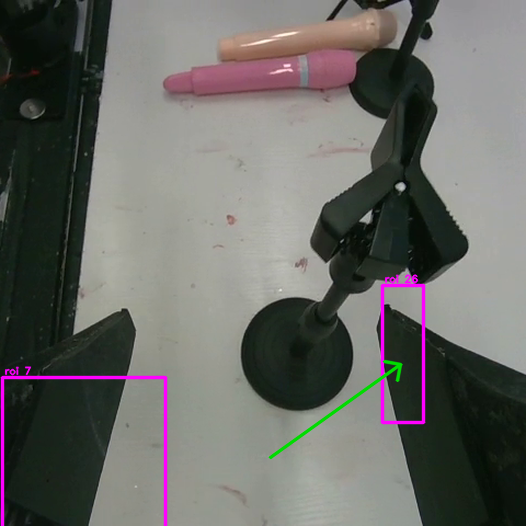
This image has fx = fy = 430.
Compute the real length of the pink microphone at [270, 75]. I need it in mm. 236 mm
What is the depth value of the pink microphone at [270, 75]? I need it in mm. 522 mm
